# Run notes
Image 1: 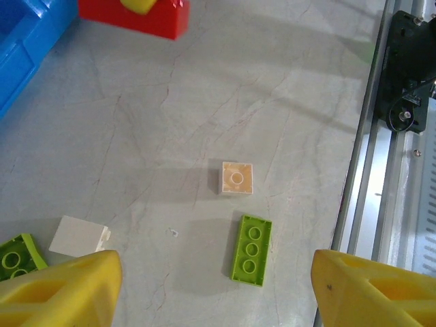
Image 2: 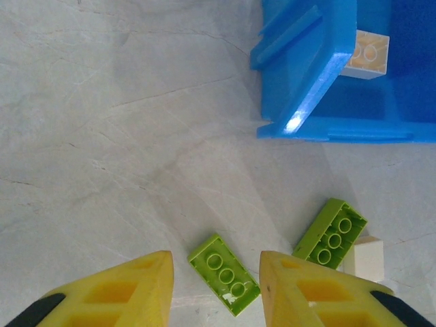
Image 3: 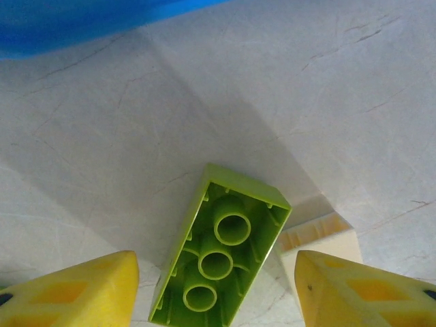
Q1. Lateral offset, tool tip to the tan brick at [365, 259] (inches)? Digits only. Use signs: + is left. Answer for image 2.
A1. -5.4

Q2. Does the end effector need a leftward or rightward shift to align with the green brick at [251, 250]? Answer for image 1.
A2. right

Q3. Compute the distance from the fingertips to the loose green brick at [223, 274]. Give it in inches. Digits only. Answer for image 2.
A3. 5.3

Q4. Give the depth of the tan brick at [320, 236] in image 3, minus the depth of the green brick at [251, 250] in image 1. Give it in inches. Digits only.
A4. -6.2

